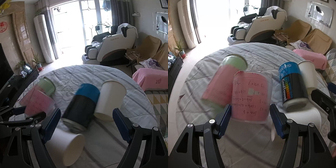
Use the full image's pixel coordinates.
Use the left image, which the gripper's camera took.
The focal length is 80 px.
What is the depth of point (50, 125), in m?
0.077
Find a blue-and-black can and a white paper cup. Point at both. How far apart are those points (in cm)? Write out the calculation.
Blue-and-black can: pixel (82, 107), depth ~ 16.4 cm
White paper cup: pixel (109, 100), depth ~ 16.8 cm
Gap across the image ~ 6.0 cm
Depth gap = 16.8 - 16.4 = 0.4 cm
Straight-line distance = sqrt(gap across the image**2 + depth gap**2) = sqrt(6.0**2 + 0.4**2) = 6.0 cm
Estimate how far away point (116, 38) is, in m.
1.255
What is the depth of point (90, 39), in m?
2.315
